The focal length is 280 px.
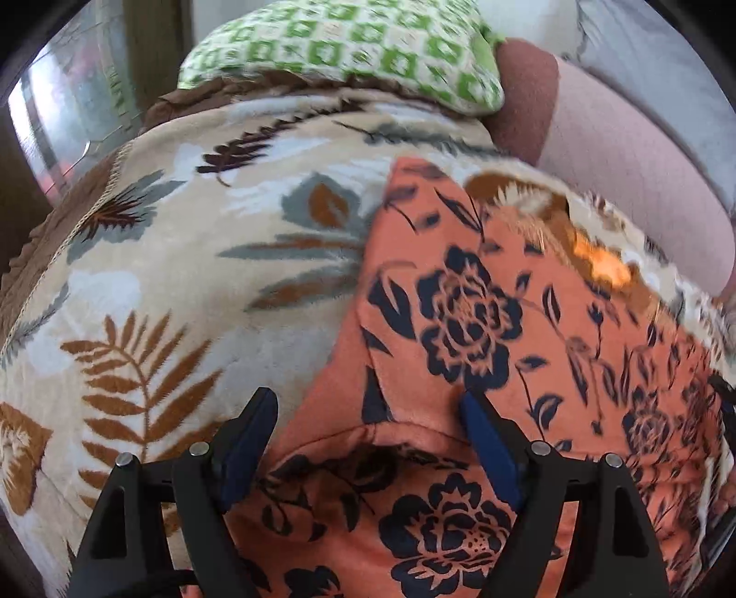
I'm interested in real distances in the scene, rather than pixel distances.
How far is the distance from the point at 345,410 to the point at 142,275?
174 millimetres

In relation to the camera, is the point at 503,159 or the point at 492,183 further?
the point at 503,159

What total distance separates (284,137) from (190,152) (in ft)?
0.364

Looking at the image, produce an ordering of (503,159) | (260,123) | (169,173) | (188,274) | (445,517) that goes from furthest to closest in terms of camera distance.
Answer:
(503,159), (260,123), (169,173), (188,274), (445,517)

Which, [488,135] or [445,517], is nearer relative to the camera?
[445,517]

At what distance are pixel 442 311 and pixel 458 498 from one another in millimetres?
89

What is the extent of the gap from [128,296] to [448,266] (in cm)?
20.9

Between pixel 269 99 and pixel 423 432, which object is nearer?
pixel 423 432

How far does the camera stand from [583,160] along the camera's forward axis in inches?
11.43

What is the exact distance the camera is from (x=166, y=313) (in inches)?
5.56

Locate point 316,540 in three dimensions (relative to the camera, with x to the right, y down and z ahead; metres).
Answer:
(-0.020, 0.090, 0.086)

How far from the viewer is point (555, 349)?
135 mm

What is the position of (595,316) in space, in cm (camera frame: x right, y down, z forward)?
(16.4, 0.0, 15.3)

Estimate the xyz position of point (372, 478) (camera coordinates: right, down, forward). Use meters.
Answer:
(0.002, 0.069, 0.106)

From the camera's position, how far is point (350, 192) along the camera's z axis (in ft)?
0.688

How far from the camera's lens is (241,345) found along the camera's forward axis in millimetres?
138

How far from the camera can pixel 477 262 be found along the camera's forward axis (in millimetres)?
154

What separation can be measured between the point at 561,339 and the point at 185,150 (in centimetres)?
38.8

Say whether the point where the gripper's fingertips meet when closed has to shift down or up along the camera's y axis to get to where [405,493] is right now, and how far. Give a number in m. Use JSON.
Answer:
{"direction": "down", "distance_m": 0.042}

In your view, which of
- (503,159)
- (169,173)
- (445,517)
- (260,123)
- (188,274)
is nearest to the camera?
(445,517)

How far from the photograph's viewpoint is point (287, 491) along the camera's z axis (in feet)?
0.313

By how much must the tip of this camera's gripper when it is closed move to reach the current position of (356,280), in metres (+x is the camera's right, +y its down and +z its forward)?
(-0.006, -0.056, 0.038)

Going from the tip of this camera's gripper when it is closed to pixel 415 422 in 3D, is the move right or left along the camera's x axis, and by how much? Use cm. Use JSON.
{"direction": "right", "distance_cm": 1.9}

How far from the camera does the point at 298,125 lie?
0.818 feet

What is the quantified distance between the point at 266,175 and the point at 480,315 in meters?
0.205

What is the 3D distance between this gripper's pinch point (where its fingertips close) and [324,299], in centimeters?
5.8

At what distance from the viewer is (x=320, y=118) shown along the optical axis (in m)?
0.254
